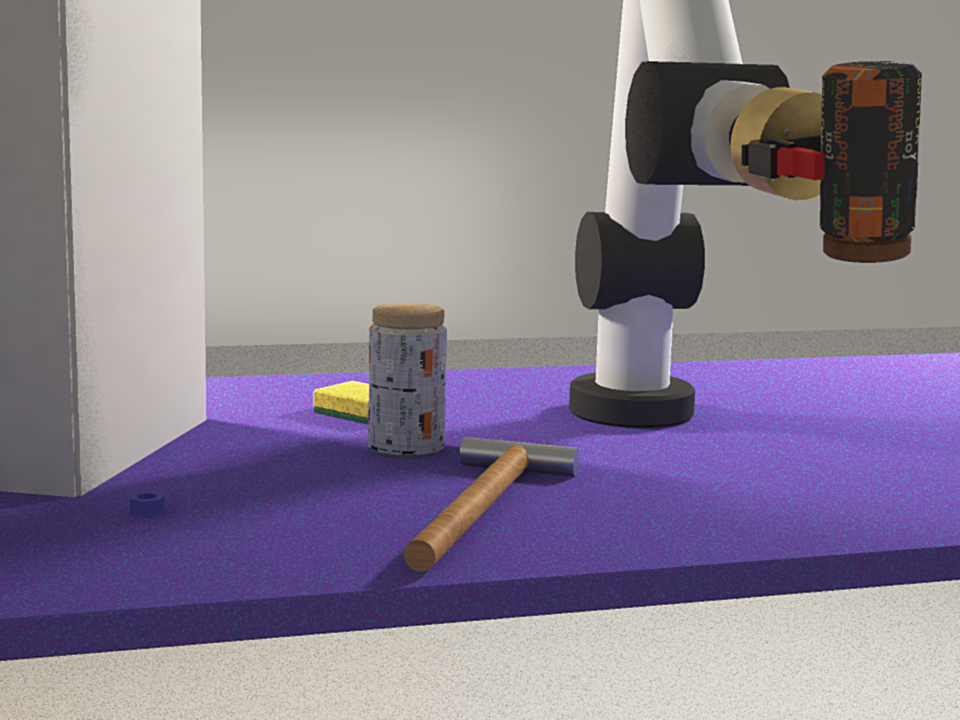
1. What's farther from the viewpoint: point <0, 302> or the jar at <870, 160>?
point <0, 302>
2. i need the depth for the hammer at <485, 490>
115.5 cm
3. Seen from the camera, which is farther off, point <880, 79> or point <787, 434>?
point <787, 434>
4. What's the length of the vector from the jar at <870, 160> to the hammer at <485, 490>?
41.6 cm
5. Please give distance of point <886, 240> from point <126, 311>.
67.3 cm
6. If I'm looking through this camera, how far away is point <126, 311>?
125.3 cm
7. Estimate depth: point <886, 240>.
97.3 cm
